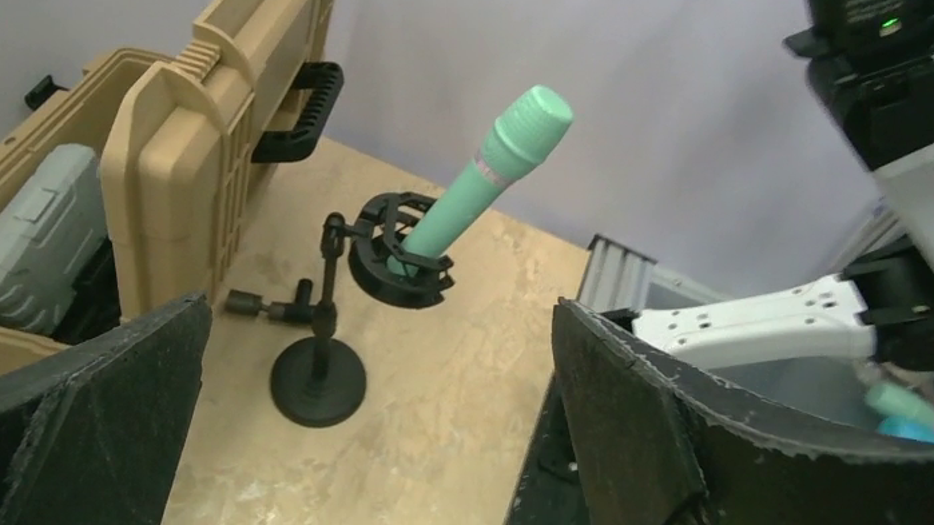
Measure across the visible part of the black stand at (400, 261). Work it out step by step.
Physical size: about 9.4 cm
Edge pixels: (396, 194), (403, 306)
Size in the image = sqrt((403 - 396)^2 + (306 - 194)^2) = 112 px
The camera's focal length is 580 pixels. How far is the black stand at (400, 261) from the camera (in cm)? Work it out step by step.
Distance = focal length * physical size / size in the image = 580 * 9.4 / 112 = 48.7 cm
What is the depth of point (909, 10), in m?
0.311
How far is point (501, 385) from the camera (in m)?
0.702
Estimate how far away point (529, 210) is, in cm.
93.6
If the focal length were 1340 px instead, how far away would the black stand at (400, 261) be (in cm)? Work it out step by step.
Distance = focal length * physical size / size in the image = 1340 * 9.4 / 112 = 112.5 cm
